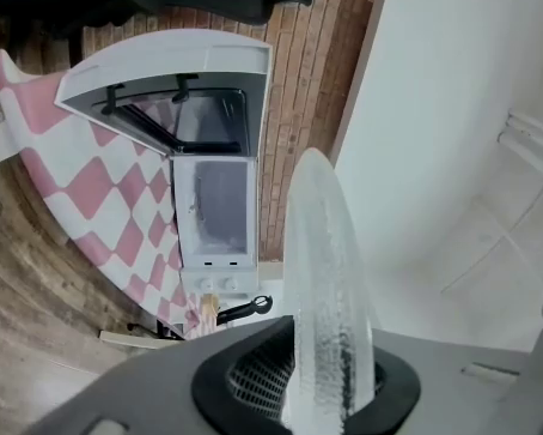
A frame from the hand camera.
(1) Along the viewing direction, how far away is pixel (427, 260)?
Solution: 1.764 metres
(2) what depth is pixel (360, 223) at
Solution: 1.285 metres
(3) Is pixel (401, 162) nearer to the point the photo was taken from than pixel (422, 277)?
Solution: yes
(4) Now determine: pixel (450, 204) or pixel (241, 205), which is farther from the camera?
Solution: pixel (450, 204)
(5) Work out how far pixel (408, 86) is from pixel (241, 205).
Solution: 0.993 metres
